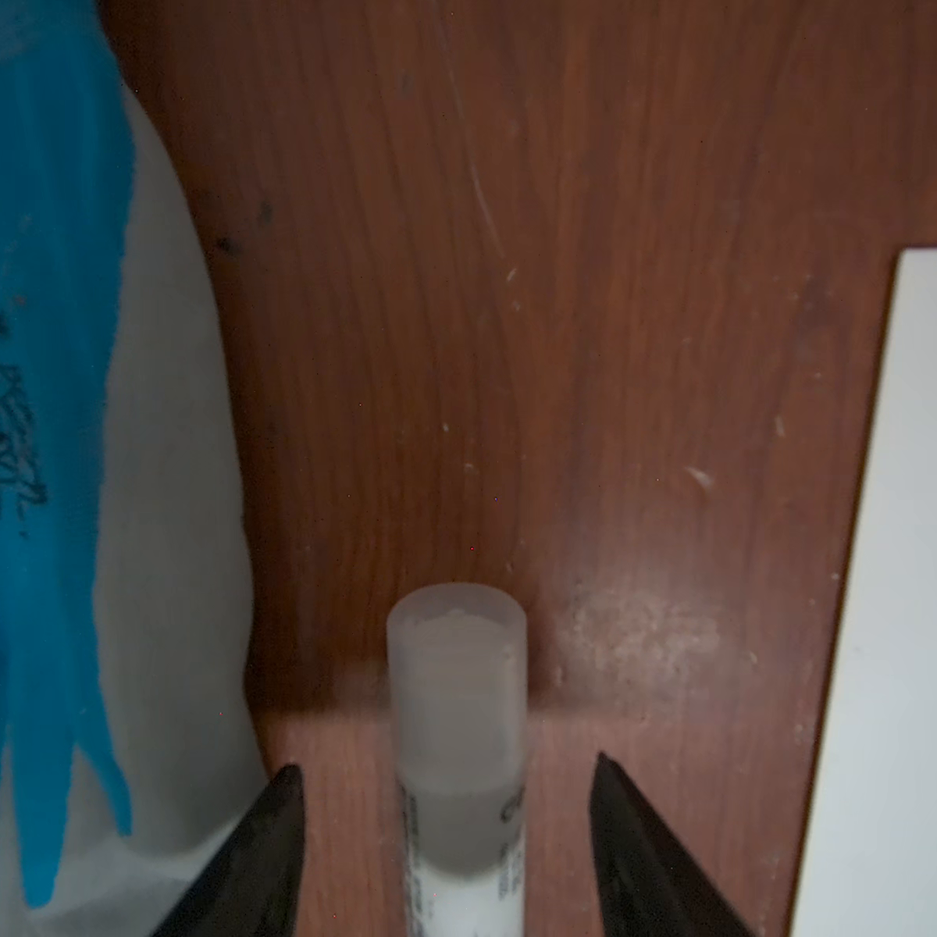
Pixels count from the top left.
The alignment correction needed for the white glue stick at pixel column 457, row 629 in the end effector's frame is 0.2 centimeters right and 2.6 centimeters up.
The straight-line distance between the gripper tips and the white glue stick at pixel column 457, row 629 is 2.8 centimeters.
